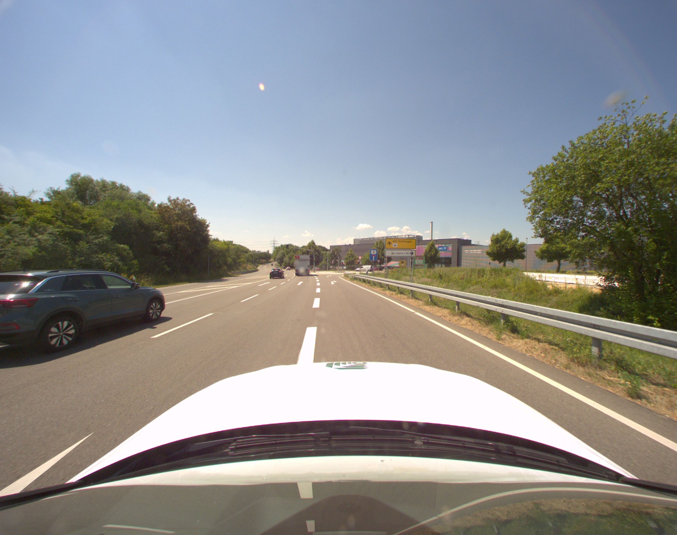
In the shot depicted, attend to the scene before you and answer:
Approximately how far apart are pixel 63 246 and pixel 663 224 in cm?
2976

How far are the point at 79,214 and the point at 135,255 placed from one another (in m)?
6.14

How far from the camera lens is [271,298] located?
41.5 feet

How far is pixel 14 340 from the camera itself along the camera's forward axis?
4.15 meters

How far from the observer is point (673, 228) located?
310 inches

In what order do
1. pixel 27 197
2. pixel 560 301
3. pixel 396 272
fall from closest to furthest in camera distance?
pixel 560 301, pixel 27 197, pixel 396 272

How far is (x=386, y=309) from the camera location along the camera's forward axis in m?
9.00

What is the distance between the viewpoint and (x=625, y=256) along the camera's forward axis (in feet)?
31.4

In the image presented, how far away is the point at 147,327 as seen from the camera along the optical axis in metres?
6.81

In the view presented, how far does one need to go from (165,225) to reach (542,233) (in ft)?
120

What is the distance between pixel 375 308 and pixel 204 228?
122ft

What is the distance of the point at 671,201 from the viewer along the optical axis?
8.75m

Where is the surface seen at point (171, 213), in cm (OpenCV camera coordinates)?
(-2061, -626, 3048)

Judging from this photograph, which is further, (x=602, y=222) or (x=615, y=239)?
(x=602, y=222)

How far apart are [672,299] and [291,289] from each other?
17.7m

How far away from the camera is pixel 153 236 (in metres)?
26.9

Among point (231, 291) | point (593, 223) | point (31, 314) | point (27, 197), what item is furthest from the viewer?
point (27, 197)

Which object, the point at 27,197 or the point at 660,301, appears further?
the point at 27,197

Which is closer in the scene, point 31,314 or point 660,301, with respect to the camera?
point 31,314

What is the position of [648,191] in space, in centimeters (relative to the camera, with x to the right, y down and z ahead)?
(931, -225, 773)

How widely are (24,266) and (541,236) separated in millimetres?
29290

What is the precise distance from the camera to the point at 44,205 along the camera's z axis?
64.9ft

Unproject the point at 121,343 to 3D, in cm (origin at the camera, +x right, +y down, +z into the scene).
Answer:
(-461, 159, 526)
